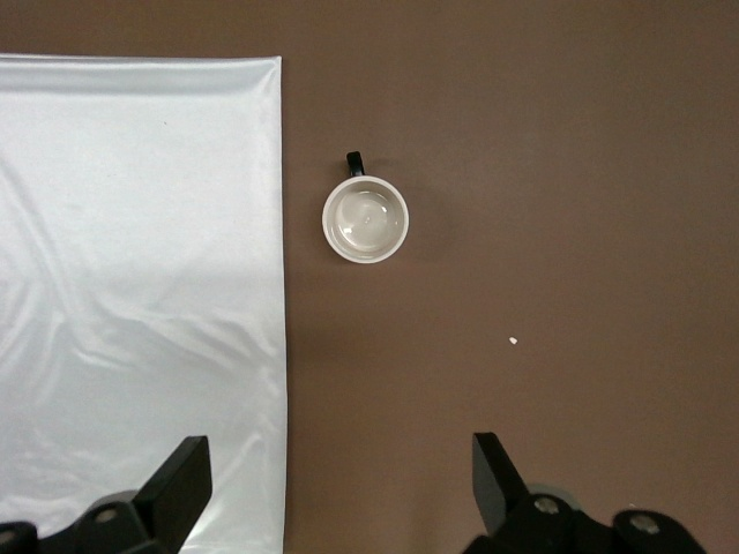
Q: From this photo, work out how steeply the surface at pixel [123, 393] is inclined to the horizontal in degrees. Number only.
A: 0
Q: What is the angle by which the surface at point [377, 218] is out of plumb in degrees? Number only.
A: 87
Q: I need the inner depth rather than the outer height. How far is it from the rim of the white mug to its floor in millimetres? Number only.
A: 67
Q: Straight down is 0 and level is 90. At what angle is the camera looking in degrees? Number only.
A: 7
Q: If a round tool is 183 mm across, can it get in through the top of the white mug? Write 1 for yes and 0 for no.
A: 0
